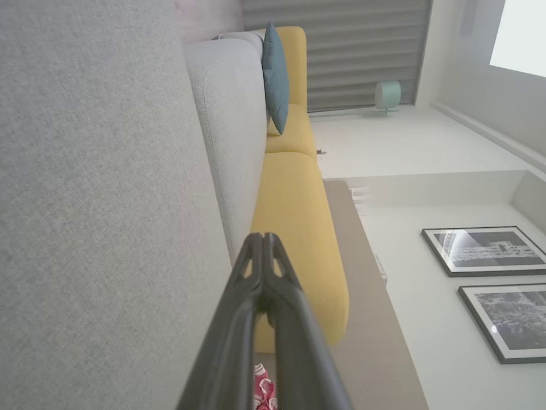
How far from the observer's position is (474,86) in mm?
2917

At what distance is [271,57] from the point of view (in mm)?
1592

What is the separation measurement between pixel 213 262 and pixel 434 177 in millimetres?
2108

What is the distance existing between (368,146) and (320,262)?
6.376 feet

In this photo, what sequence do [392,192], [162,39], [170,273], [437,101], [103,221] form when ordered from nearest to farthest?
1. [103,221]
2. [170,273]
3. [162,39]
4. [392,192]
5. [437,101]

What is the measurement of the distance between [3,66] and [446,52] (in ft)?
13.90

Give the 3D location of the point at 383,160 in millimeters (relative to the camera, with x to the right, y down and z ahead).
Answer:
(884, -354, 2291)

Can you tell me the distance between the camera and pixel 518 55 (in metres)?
2.33

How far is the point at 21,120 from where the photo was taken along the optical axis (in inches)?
4.98

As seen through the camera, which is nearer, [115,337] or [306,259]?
[115,337]

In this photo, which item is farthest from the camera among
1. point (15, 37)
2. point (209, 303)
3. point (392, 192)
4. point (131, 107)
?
point (392, 192)

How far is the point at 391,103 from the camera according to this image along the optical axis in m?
3.14

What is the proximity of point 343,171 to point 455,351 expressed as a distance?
1.35m

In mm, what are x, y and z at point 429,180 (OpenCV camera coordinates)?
(1147, -176, 2082)

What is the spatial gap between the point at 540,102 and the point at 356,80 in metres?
1.93

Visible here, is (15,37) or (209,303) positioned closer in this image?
(15,37)

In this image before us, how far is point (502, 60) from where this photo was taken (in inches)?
98.84

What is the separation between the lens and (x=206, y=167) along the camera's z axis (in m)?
0.42

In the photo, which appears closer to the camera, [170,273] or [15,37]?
[15,37]

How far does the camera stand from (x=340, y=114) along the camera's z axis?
11.617 ft

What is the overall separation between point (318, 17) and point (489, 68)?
1.83 meters

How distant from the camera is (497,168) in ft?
6.75

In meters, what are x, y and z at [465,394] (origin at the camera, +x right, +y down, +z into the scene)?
(0.757, 0.743, 1.051)
